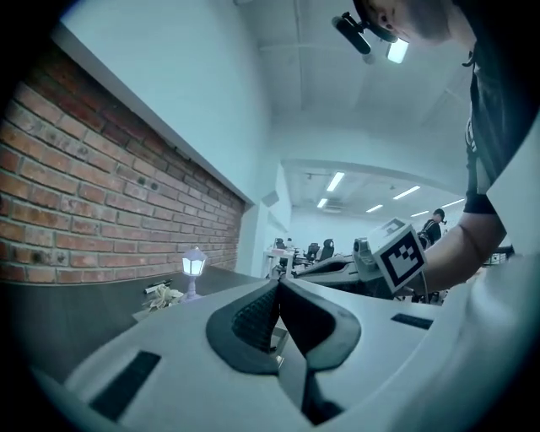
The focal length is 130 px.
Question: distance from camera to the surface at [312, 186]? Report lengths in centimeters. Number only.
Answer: 419

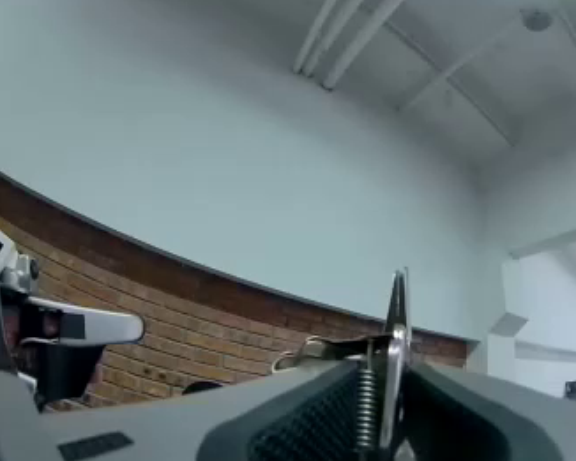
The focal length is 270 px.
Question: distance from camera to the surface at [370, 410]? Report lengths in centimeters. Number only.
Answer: 9

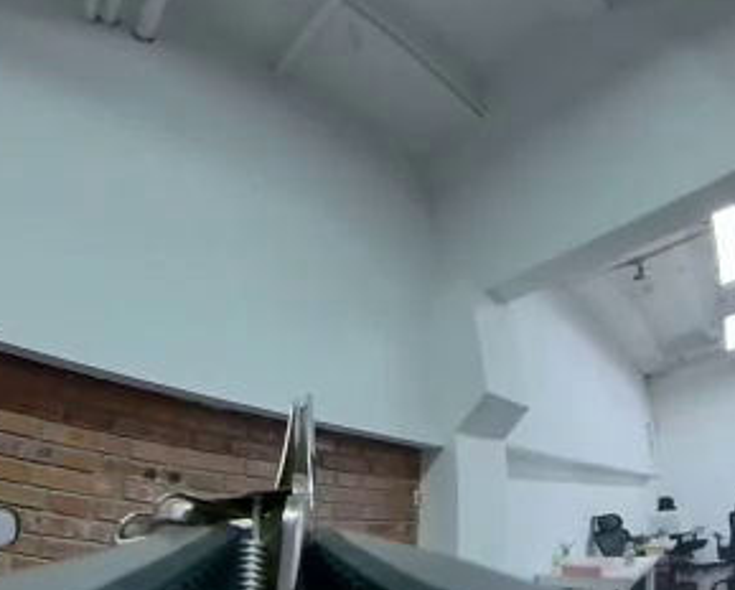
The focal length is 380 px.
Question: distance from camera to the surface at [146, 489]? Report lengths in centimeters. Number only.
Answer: 83

